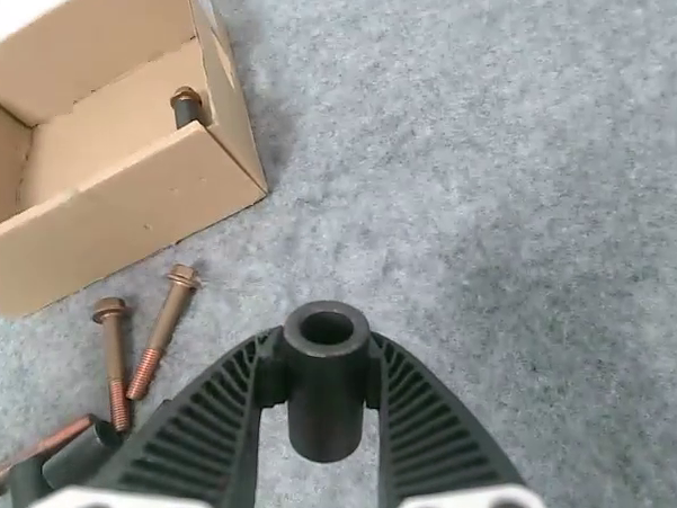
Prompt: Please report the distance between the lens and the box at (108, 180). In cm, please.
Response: The box at (108, 180) has a depth from the camera of 25.7 centimetres.

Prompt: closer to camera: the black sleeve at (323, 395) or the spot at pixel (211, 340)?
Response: Of the black sleeve at (323, 395) and the spot at pixel (211, 340), the lower depth value goes to the black sleeve at (323, 395).

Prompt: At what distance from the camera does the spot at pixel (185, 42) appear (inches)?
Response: The camera is separated from the spot at pixel (185, 42) by 15.9 inches.

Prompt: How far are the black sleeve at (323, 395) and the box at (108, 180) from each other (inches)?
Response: From the black sleeve at (323, 395) to the box at (108, 180) it is 7.5 inches.

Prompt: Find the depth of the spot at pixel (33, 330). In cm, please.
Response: From the viewpoint of this photo, the spot at pixel (33, 330) is 32.5 centimetres away.

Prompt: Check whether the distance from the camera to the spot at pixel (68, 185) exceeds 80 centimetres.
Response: nope

